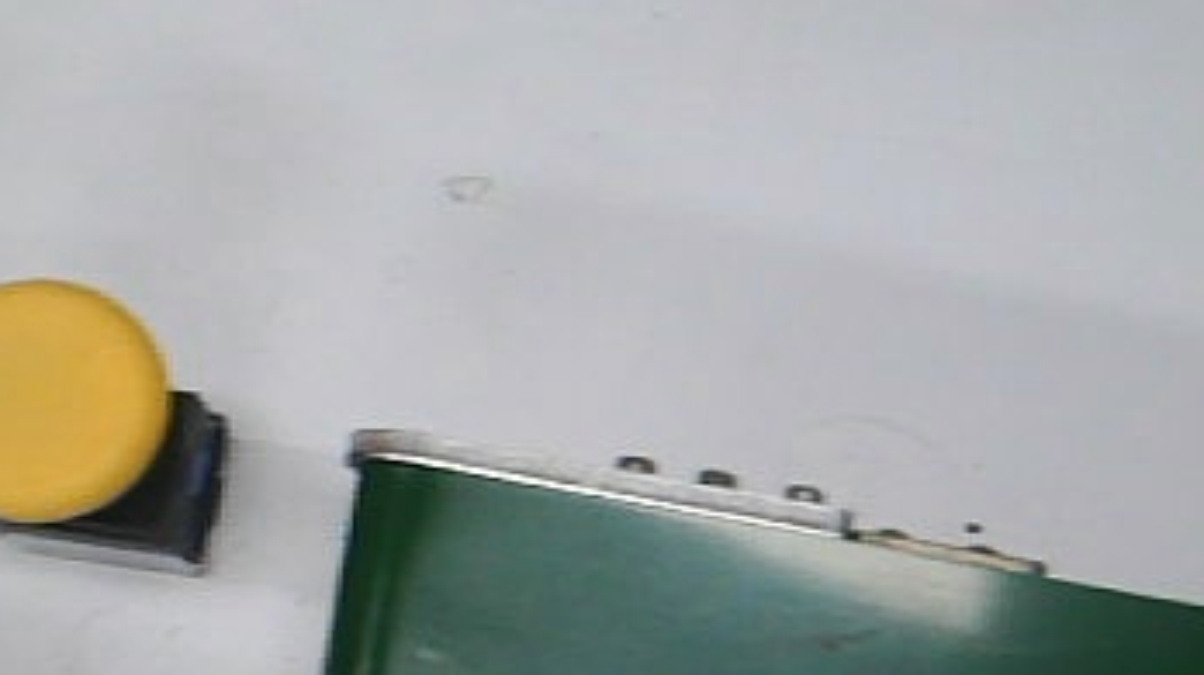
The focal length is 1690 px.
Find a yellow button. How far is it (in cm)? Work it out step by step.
Position in the image: (43, 382)
Edge pixels: (39, 282), (39, 520)
Size in the image = 520 - 282 = 238 px
Actual size: about 3.7 cm
Depth = focal length * actual size / size in the image = 1690 * 3.7 / 238 = 26.3 cm
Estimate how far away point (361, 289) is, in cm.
34.6
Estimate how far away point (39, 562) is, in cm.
32.7
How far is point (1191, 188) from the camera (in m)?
0.372
